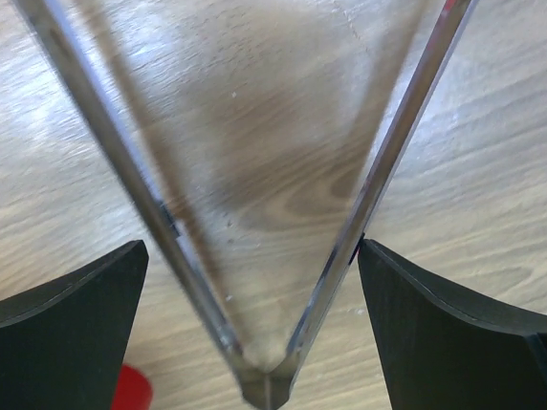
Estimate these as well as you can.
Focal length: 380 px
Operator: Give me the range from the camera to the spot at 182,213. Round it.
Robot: 6 inches
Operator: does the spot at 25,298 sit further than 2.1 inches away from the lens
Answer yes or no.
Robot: Yes
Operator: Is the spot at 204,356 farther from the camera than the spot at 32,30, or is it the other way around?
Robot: The spot at 204,356
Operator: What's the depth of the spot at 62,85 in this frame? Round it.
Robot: 5 inches
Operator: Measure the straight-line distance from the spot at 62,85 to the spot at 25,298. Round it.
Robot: 3 inches
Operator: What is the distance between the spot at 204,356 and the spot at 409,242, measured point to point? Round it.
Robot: 5 inches
